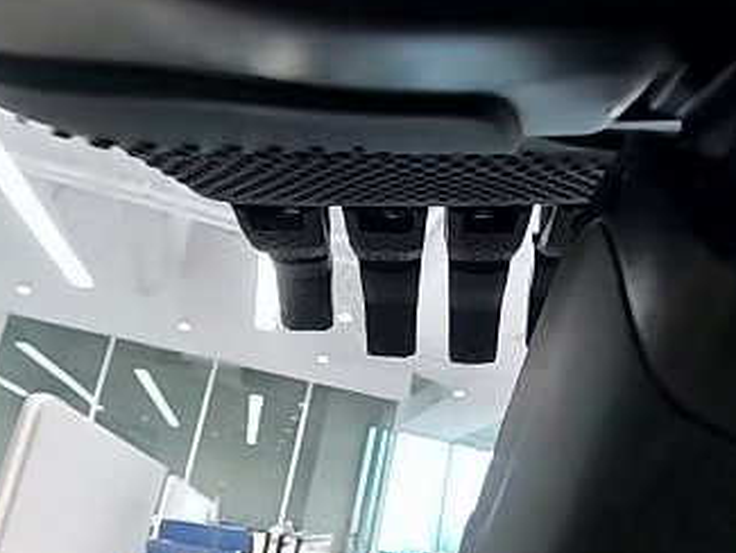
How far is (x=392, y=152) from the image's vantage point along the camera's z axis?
7.9 centimetres

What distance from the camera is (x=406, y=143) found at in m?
0.07

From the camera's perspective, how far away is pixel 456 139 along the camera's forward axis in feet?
0.23

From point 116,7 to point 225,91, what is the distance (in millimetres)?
11

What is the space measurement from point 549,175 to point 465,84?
0.082 feet

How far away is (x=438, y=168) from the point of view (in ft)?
0.27

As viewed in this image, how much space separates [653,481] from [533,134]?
3.5 centimetres

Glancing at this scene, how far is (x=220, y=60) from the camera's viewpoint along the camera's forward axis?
0.06 meters

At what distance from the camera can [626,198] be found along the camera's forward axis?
0.204 ft

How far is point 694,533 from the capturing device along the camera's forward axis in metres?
0.06

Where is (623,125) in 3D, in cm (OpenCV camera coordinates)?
(2.5, -1.5, 6.6)

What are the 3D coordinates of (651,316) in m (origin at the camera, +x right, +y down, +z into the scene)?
(0.025, 0.003, 0.059)

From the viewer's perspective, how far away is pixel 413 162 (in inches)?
3.25

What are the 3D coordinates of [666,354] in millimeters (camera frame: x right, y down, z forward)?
(26, 7, 58)

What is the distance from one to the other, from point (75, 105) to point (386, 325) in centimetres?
10.9

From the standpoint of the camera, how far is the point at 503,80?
0.06 meters
